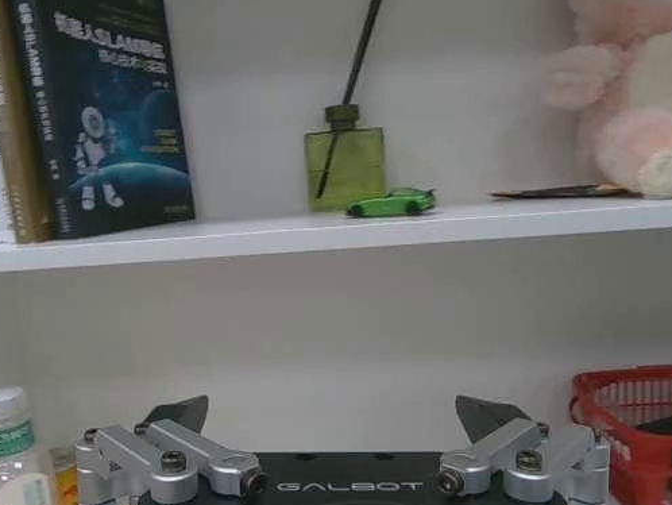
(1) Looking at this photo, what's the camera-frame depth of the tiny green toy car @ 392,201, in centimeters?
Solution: 47.3
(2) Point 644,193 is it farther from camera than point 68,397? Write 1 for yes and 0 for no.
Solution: 0
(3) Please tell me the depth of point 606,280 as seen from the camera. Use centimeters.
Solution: 67.6
